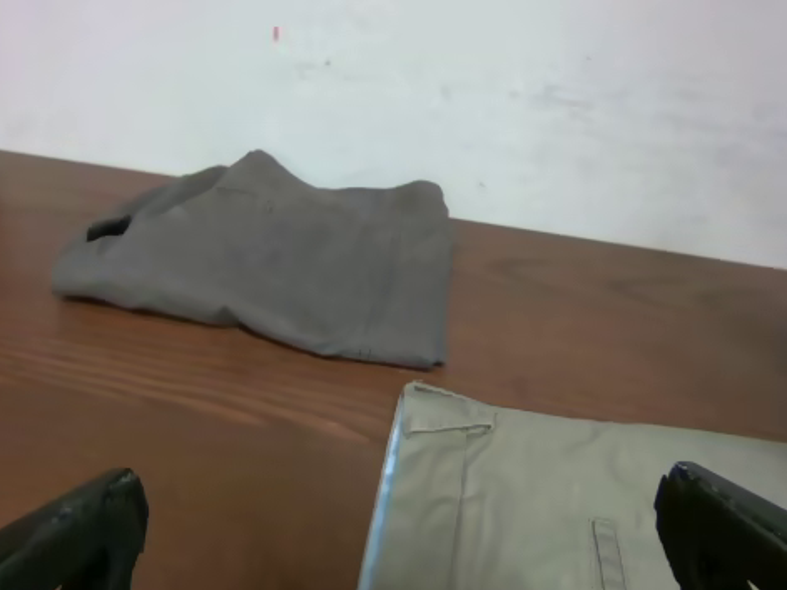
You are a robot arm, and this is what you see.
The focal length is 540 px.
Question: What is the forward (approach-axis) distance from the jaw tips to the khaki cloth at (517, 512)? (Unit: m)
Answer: 0.142 m

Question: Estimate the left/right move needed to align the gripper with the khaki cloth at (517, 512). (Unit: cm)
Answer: 6.2 cm right

